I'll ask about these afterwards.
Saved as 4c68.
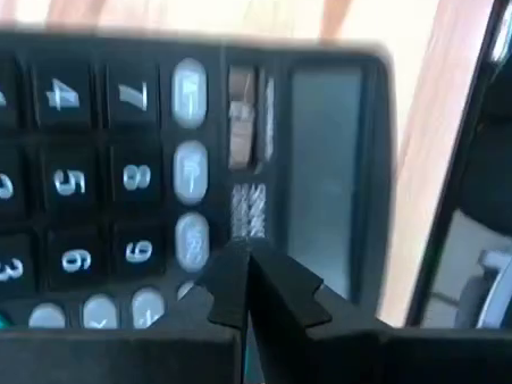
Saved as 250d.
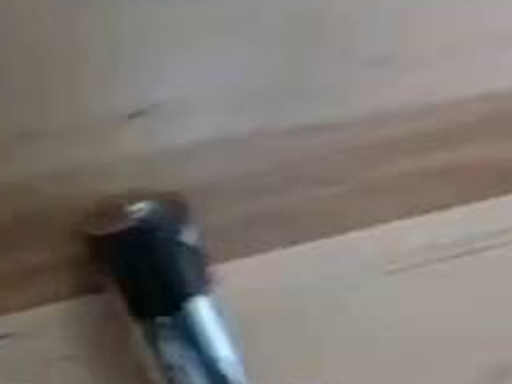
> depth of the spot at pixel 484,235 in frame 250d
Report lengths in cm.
13.8
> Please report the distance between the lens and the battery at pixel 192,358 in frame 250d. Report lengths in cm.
11.0
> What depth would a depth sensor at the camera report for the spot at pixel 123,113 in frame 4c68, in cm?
10.4
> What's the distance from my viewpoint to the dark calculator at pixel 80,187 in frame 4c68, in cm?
10.1
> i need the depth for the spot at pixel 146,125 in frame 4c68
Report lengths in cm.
10.9
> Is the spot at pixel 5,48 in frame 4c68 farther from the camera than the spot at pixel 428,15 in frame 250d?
No
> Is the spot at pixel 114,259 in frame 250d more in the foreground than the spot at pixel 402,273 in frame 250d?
Yes
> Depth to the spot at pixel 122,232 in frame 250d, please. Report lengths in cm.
10.7
